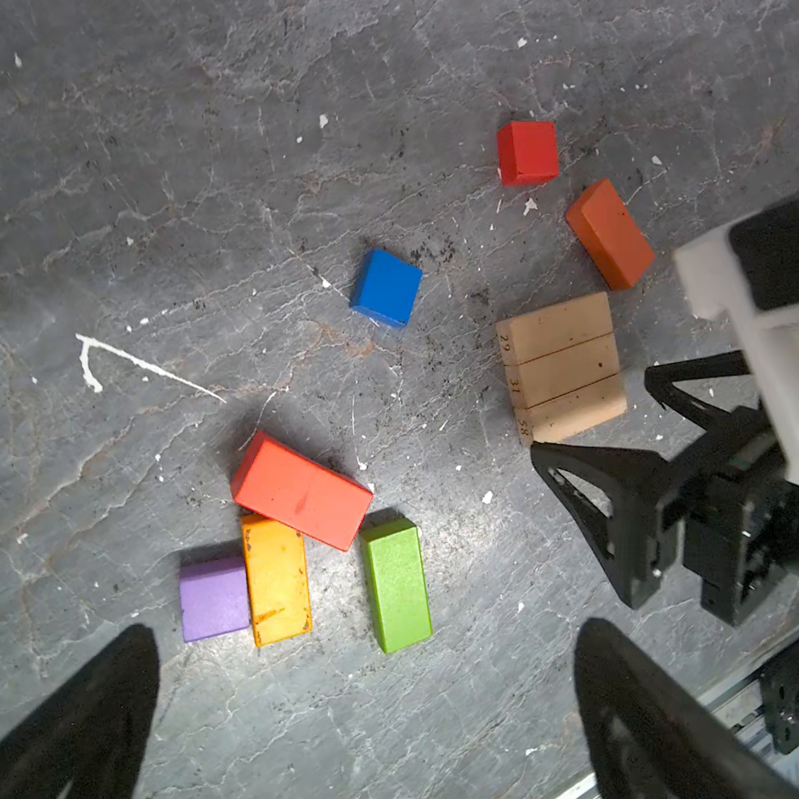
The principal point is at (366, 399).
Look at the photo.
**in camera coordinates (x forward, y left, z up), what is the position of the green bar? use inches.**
10.1, -0.7, -4.3

